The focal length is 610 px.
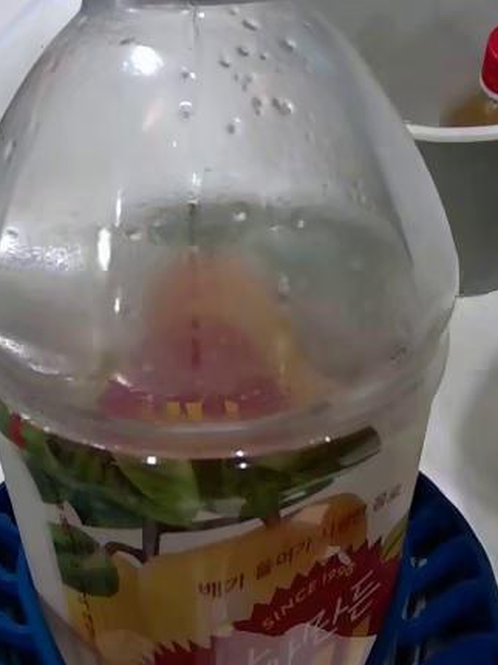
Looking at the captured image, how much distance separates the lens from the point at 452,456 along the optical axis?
420 mm

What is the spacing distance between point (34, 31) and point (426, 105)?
1.621 feet

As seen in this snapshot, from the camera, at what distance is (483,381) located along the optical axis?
1.416 ft

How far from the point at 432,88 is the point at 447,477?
276 mm

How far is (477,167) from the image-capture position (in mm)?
267

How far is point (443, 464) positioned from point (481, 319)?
10.7 centimetres

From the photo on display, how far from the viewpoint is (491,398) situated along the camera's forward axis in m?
0.427

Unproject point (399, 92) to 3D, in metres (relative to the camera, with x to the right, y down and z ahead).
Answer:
(0.112, -0.178, 0.442)

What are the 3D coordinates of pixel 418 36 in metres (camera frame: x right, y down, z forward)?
(0.118, -0.206, 0.410)

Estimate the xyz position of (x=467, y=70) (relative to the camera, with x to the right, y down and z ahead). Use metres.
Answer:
(0.157, -0.188, 0.427)

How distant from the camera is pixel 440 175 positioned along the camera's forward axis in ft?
0.909

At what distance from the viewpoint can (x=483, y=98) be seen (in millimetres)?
296

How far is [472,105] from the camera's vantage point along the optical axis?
0.307 meters

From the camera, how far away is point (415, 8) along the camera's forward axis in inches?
15.52

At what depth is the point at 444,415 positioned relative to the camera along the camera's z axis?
43.0 cm
